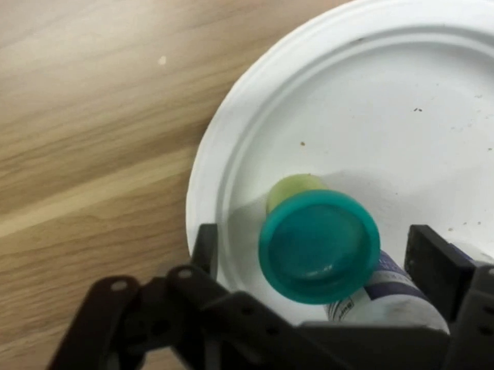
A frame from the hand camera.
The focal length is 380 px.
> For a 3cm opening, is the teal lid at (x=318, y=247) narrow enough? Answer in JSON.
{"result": false}
